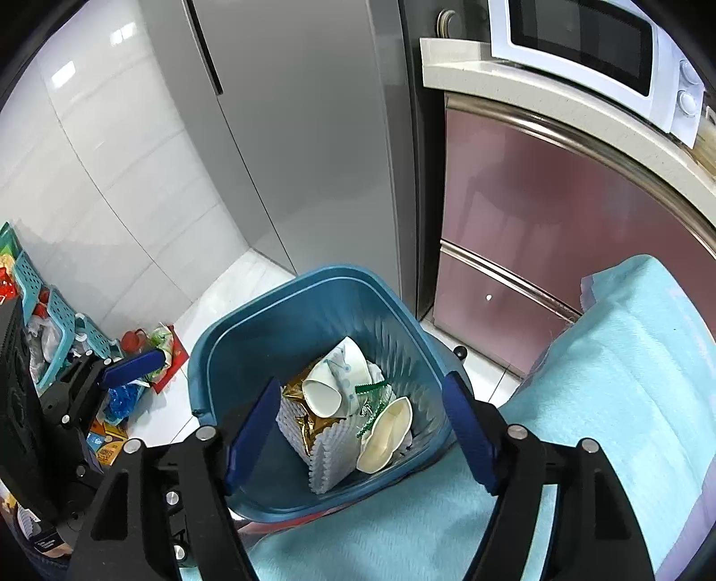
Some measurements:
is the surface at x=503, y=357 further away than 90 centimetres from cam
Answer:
No
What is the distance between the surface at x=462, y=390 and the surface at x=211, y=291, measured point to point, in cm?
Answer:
138.3 centimetres
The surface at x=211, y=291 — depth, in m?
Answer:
1.233 metres
